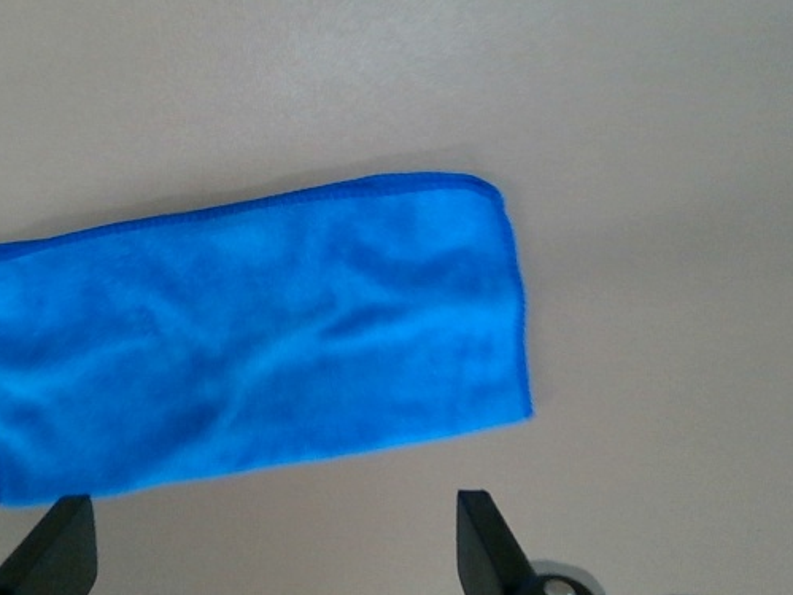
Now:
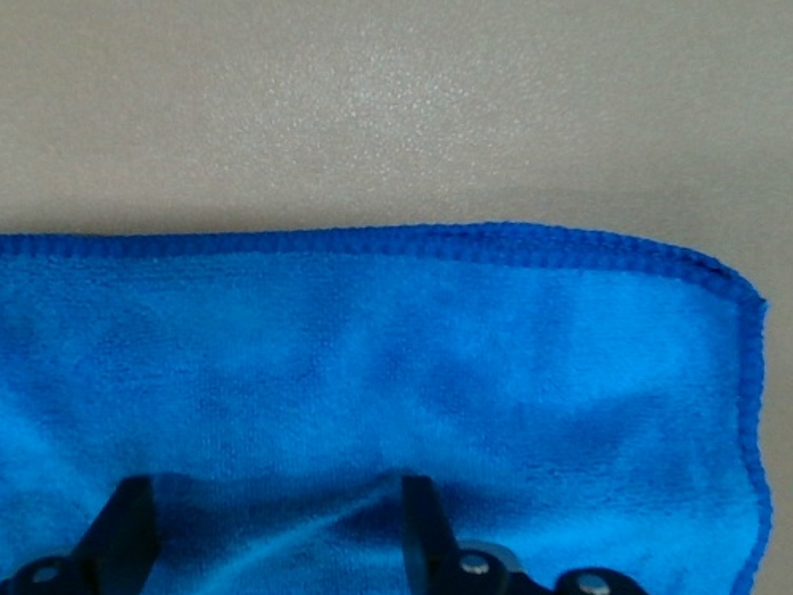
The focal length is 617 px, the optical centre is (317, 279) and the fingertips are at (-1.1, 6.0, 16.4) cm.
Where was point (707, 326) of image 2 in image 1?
[484, 210]
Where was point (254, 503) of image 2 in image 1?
[277, 326]
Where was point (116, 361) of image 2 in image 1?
[203, 269]
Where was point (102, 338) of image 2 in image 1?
[194, 259]
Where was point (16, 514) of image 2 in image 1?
[168, 348]
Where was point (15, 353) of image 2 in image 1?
[155, 273]
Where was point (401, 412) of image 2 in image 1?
[339, 273]
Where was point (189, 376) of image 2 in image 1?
[237, 271]
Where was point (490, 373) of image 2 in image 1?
[379, 248]
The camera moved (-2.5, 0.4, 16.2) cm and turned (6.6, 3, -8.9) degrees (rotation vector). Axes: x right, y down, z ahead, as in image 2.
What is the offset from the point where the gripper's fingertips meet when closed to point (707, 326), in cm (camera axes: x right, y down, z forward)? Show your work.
In image 1: (484, 210)
Lens distortion: small
Without the rotation = (484, 210) rotated by (-6.6, -3, 8.9) degrees = (452, 305)
Disparity in x = 452 - 707 = -255 px
Pixels from centre = 452 - 317 = 135 px
Depth = (focal length * move right - pixels from centre * move ahead) / disparity = (617 * (-2.5) - 135 * 16.2) / (-255) = (-1542.5 - 2187) / (-255) = -3729.5 / (-255) = 14.6 cm
Right of the camera ≈ 9.4 cm
Down from the camera ≈ 1.1 cm
Offset = (right, down, depth) - fingertips = (9.4, 1.1, 14.6) - (-1.1, 6.0, 16.4) = (10.5, -4.9, -1.8) cm
Between the fingers? no
